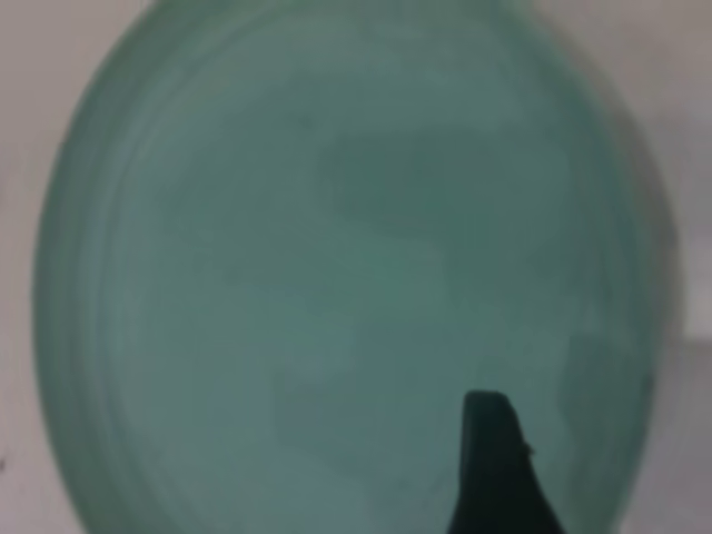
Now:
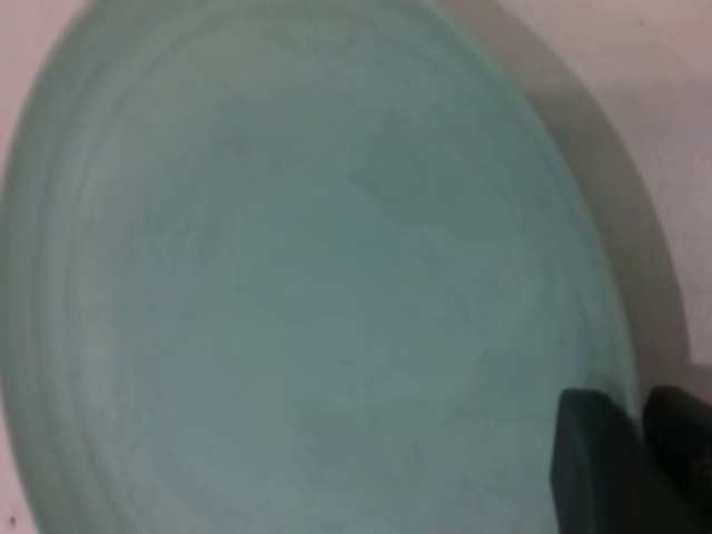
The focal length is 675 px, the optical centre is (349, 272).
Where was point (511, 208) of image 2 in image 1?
[551, 198]
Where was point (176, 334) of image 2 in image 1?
[220, 286]
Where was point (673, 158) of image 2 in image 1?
[689, 170]
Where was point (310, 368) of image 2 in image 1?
[350, 323]
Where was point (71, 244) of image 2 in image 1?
[121, 196]
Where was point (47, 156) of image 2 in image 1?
[108, 113]
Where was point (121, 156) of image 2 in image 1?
[186, 121]
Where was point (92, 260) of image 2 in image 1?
[141, 213]
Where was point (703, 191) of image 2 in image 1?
[710, 198]
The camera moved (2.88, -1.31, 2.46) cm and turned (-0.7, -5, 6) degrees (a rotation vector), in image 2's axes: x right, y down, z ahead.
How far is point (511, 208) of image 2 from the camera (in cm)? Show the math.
In image 1: (551, 198)
Lens distortion: small
Without the rotation = (551, 198) rotated by (0.7, 5, -6) degrees = (608, 163)
Parallax in x = 608 - 511 = 97 px
Pixels from centre = 608 - 349 = 259 px
Depth = (focal length * move right - pixels from centre * move ahead) / parallax = (675 * 2.88 - 259 * 2.46) / 97 = (1944 - 637.14) / 97 = 1306.86 / 97 = 13.5 cm
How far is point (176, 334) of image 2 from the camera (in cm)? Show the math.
In image 1: (220, 286)
Lens distortion: small
Without the rotation = (220, 286) rotated by (0.7, 5, -6) degrees = (282, 288)
Parallax in x = 282 - 176 = 106 px
Pixels from centre = 282 - 349 = -67 px
Depth = (focal length * move right - pixels from centre * move ahead) / parallax = (675 * 2.88 - (-67) * 2.46) / 106 = (1944 - (-164.82)) / 106 = 2108.82 / 106 = 19.9 cm
